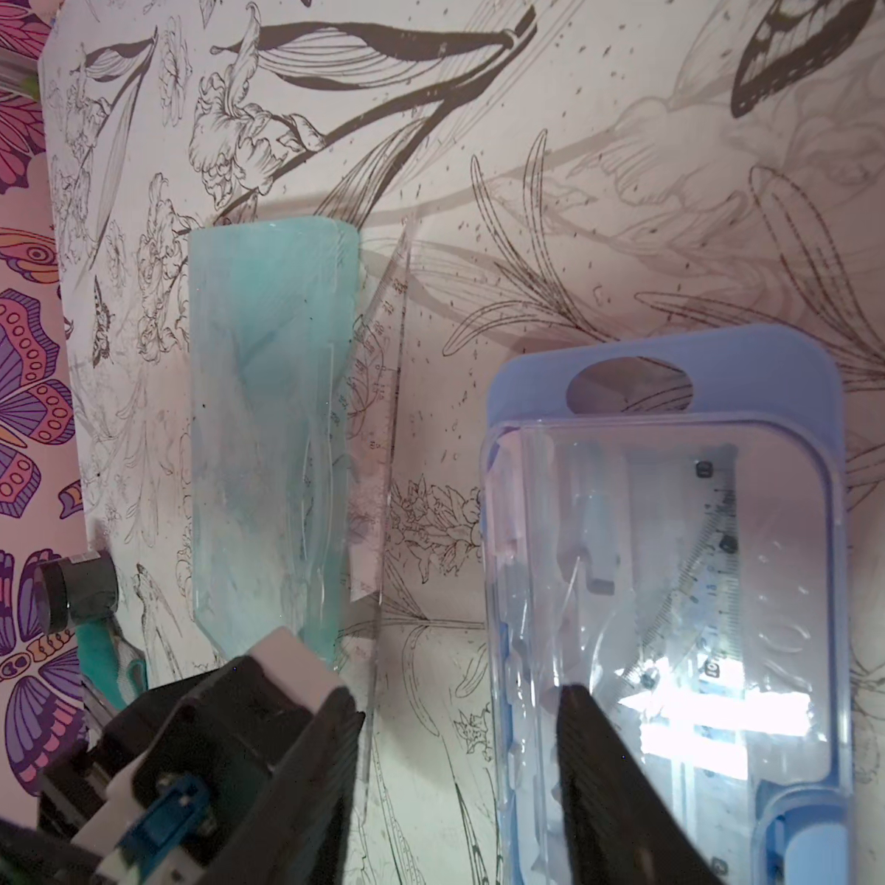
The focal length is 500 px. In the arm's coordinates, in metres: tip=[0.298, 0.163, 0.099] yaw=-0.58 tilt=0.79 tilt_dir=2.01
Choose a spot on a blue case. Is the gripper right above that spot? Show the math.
Blue case: at (667, 523)
Where the gripper would land: (622, 594)
Gap right in the picture ≈ 0.013 m
Gap up in the picture ≈ 0.023 m
Picture right, in the arm's axes = (cos(yaw), sin(yaw)) = (cos(-0.58), sin(-0.58)) = (0.836, -0.548)
Picture up, in the arm's axes = (-sin(yaw), cos(yaw)) = (0.548, 0.836)
Move = gap right × picture right + gap up × picture up = 0.013 × (0.836, -0.548) + 0.023 × (0.548, 0.836) = (0.023, 0.012) m
Target = tip + move = (0.298, 0.163) + (0.023, 0.012) = (0.321, 0.175) m
Distance to move = √(0.023² + 0.012²) = 0.026 m
Lined up (within 0.02 m)? 0.026 ≥ 0.02, so no
